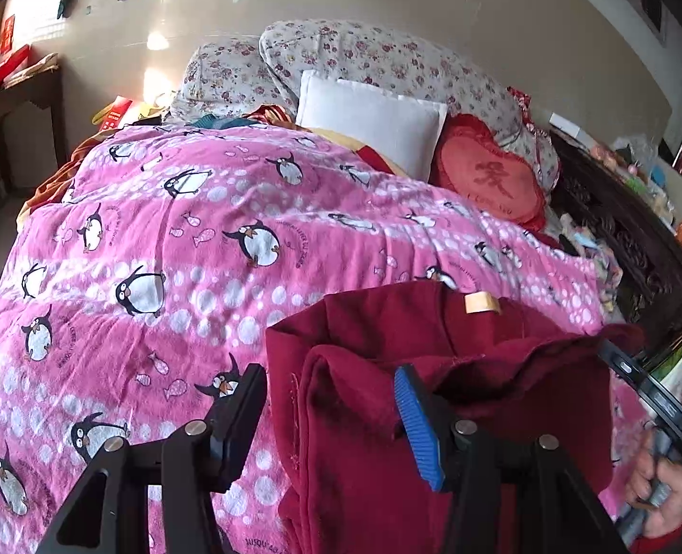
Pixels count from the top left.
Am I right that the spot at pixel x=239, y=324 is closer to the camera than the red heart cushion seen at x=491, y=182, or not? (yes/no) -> Yes.
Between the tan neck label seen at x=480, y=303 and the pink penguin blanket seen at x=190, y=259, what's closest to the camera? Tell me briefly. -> Should be the pink penguin blanket.
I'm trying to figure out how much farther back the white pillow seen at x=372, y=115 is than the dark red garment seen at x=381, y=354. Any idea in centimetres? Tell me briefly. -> Estimated 42.0 centimeters.
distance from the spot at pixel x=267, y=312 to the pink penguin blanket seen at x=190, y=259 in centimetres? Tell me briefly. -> Around 8.1 centimeters, point to point.
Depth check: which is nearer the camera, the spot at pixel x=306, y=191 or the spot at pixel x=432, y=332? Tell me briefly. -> The closer one is the spot at pixel x=432, y=332.
